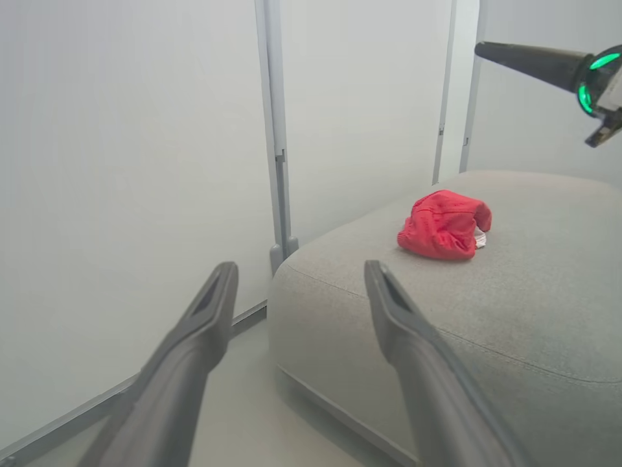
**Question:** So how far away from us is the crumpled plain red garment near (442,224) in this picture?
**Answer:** I'd say 48.5 centimeters.

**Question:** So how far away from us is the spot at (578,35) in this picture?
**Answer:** I'd say 93.7 centimeters.

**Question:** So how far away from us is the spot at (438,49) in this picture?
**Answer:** I'd say 138.5 centimeters.

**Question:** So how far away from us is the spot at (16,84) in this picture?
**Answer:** I'd say 41.0 centimeters.

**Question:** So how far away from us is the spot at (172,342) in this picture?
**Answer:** I'd say 7.0 centimeters.

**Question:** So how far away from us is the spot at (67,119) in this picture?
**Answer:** I'd say 46.8 centimeters.

